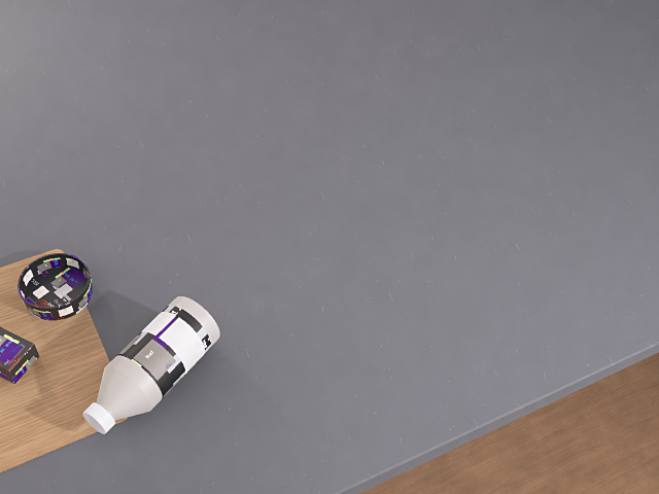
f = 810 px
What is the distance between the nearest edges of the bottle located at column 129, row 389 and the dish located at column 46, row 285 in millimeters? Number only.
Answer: 95
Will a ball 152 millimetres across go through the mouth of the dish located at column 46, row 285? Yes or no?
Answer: No
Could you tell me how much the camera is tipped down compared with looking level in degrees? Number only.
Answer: 50
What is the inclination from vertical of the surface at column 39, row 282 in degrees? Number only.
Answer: 89
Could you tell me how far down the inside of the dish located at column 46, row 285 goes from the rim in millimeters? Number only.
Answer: 22
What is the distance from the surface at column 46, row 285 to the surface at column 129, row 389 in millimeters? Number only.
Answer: 211
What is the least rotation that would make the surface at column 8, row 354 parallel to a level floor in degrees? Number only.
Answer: 0
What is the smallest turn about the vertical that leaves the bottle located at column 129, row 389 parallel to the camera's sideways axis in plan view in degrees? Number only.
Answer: 56
